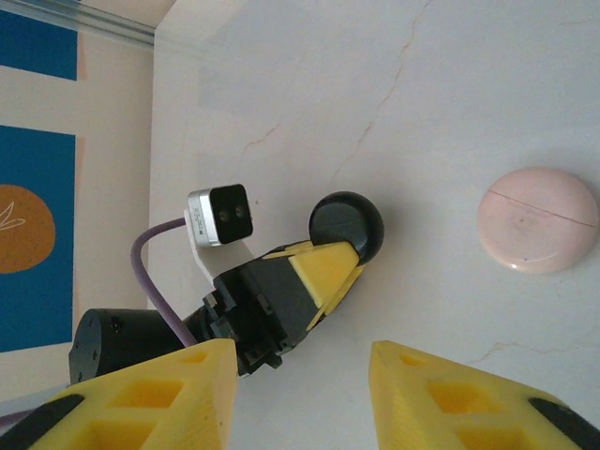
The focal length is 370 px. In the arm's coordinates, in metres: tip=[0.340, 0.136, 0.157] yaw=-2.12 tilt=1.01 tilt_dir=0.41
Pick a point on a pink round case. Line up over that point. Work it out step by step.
Pink round case: at (536, 220)
Going straight down, the gripper lands at: (534, 301)
Error right in the image: about 0.009 m
Error up in the image: about 0.038 m
Image right, in the arm's axes = (cos(yaw), sin(yaw)) = (cos(-2.12), sin(-2.12)) = (-0.522, -0.853)
Image up, in the arm's axes = (-sin(yaw), cos(yaw)) = (0.853, -0.522)
Move = error right * image right + error up * image up = 0.009 * (-0.522, -0.853) + 0.038 * (0.853, -0.522) = (0.028, -0.028) m
Target = tip + move = (0.340, 0.136) + (0.028, -0.028) = (0.368, 0.108) m
Distance to move = sqrt(0.028^2 + (-0.028)^2) = 0.040 m
Lined up to begin with (within 0.02 m)? 0.040 >= 0.02, so no
